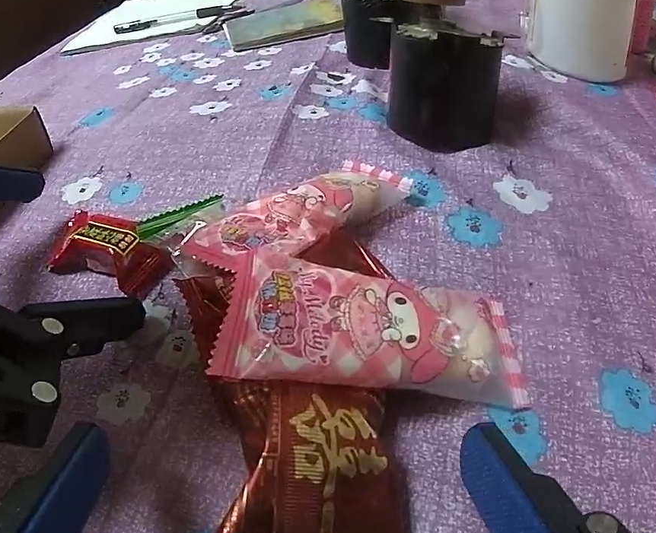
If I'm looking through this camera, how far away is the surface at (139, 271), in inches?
7.0 in
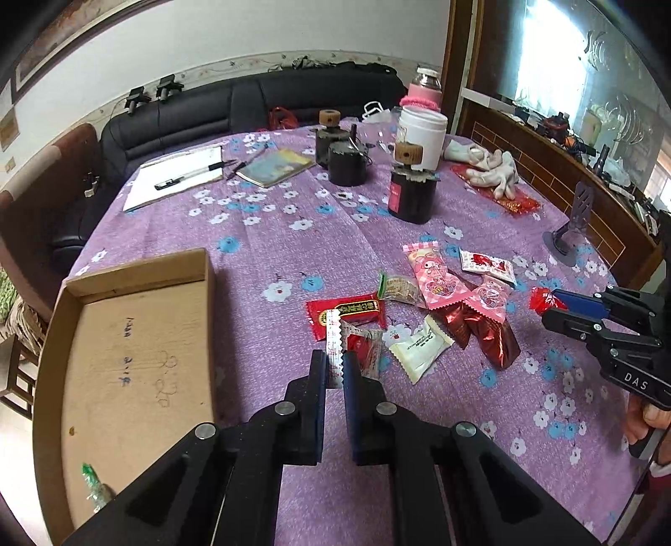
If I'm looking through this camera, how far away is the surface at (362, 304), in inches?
8.2 in
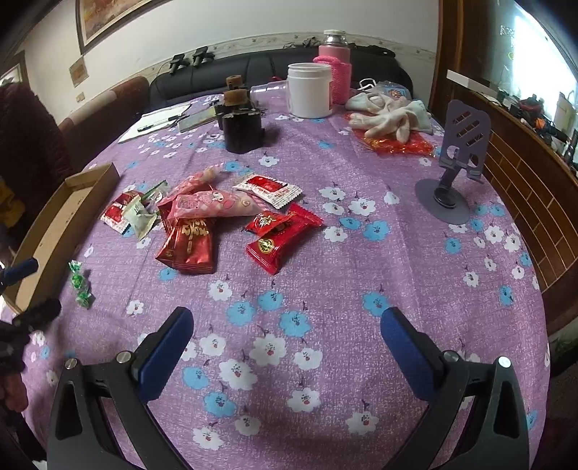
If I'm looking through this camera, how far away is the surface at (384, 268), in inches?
7.0 in
